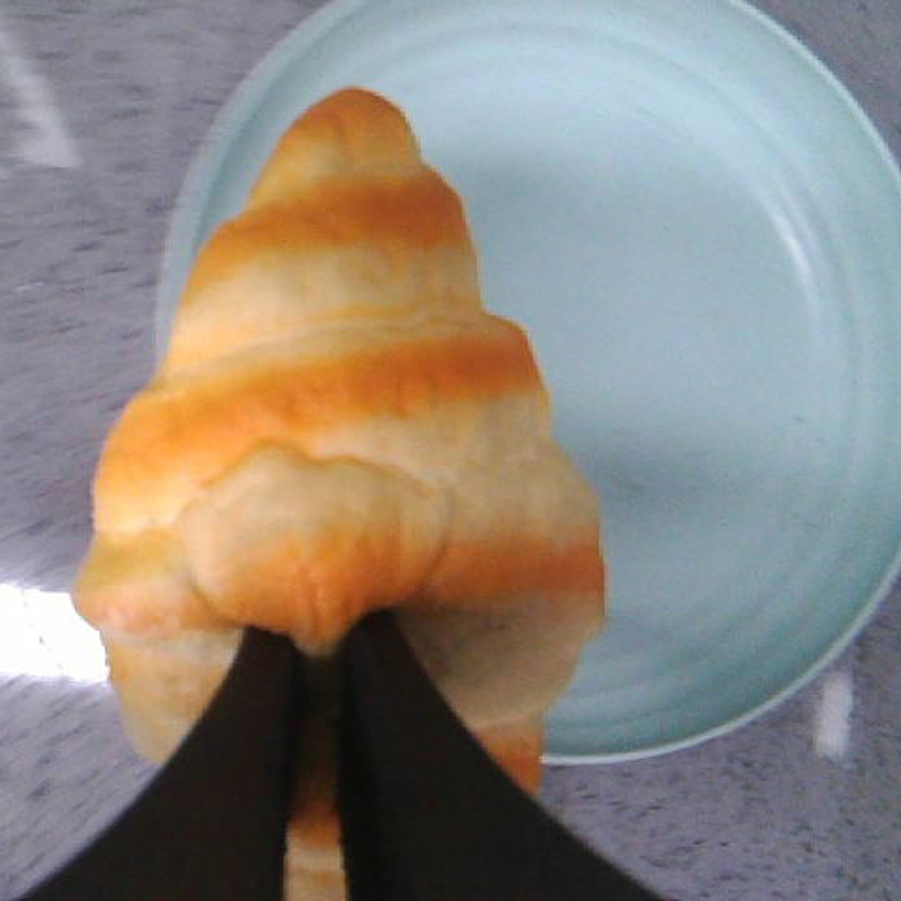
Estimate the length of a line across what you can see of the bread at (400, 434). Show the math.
True span ≈ 6.0 cm
Edges: (124, 414), (559, 447)
Span in the image = √((559 − 124)² + (447 − 414)²) = 436 px
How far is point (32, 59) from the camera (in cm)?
24.0
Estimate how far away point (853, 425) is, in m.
0.258
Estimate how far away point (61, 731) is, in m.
0.238
